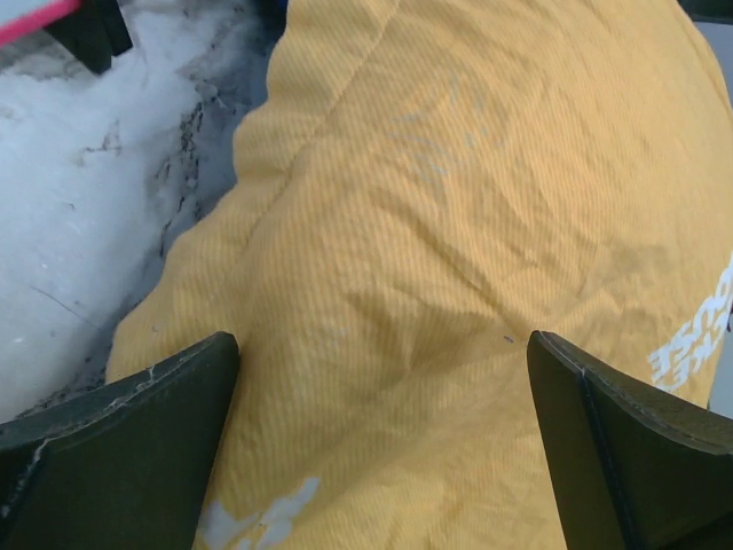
Q1. camera to the surface at <260, 478> distance pls
A: 343 millimeters
B: 139 millimeters
C: 89 millimeters
D: 219 millimeters
A1. B

Q2. Of the surface at <629, 167> and the orange fabric at <469, 229>, which one is farther from the camera?
A: the surface at <629, 167>
B: the orange fabric at <469, 229>
A2. A

Q3. Out of the surface at <619, 516> and the surface at <386, 33>, which is closer in?
A: the surface at <386, 33>
B: the surface at <619, 516>
A3. B

Q4. How much distance lies between the orange fabric at <469, 229> and the surface at <386, 33>, point to point?
A: 56 millimeters
B: 83 millimeters
C: 123 millimeters
D: 37 millimeters
A4. B

